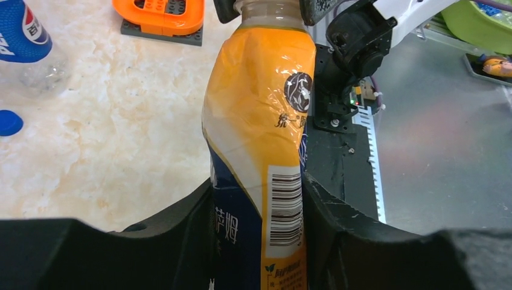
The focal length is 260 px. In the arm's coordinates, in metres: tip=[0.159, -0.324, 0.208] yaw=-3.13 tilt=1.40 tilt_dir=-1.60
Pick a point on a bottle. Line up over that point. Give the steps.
Bottle: at (32, 57)
Spot straight below the gripper: (260, 178)
Gap right in the picture ≈ -0.231 m
Gap up in the picture ≈ 0.167 m
Picture right, in the arm's axes = (cos(yaw), sin(yaw)) = (cos(-3.13), sin(-3.13)) = (-1.000, -0.012)
Picture up, in the arm's axes = (-sin(yaw), cos(yaw)) = (0.012, -1.000)
Move = gap right × picture right + gap up × picture up = -0.231 × (-1.000, -0.012) + 0.167 × (0.012, -1.000) = (0.233, -0.164) m
Target = tip + move = (0.159, -0.324) + (0.233, -0.164) = (0.392, -0.488) m
Distance to move = √(0.233² + (-0.164)²) = 0.285 m
Lined up before moving (within 0.02 m)? 0.285 ≥ 0.02, so no
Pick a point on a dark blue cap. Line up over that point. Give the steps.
Dark blue cap: at (11, 122)
Spot straight below the gripper: (260, 178)
Gap right in the picture ≈ -0.261 m
Gap up in the picture ≈ 0.116 m
Picture right, in the arm's axes = (cos(yaw), sin(yaw)) = (cos(-3.13), sin(-3.13)) = (-1.000, -0.012)
Picture up, in the arm's axes = (-sin(yaw), cos(yaw)) = (0.012, -1.000)
Move = gap right × picture right + gap up × picture up = -0.261 × (-1.000, -0.012) + 0.116 × (0.012, -1.000) = (0.262, -0.113) m
Target = tip + move = (0.159, -0.324) + (0.262, -0.113) = (0.421, -0.437) m
Distance to move = √(0.262² + (-0.113)²) = 0.285 m
Lined up before moving (within 0.02 m)? 0.285 ≥ 0.02, so no
